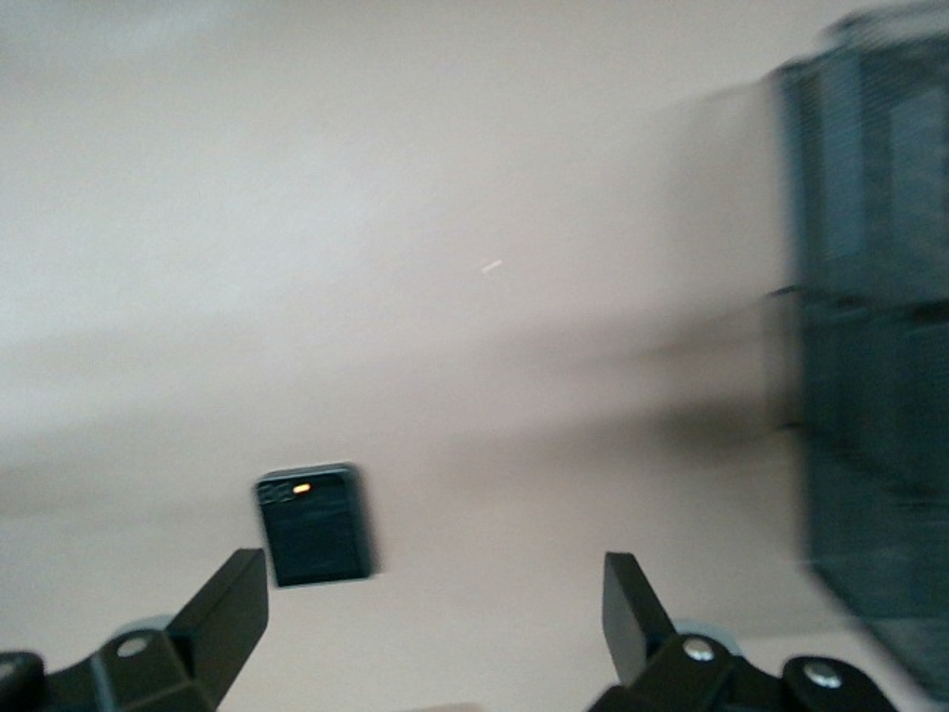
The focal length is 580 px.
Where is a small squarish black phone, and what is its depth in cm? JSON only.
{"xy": [315, 527], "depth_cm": 40.7}
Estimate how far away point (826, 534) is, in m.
0.36
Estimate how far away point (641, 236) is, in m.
0.36
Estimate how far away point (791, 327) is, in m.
0.36
